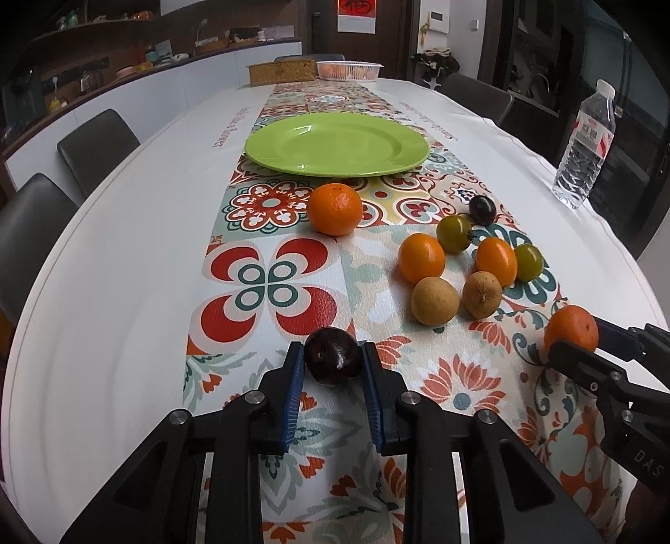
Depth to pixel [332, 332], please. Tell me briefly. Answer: Pixel [332, 332] is at a depth of 11.8 centimetres.
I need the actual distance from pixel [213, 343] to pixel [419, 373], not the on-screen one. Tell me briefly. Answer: The vector from pixel [213, 343] to pixel [419, 373] has a length of 11.6 centimetres.
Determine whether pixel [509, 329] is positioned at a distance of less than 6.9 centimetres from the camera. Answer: No
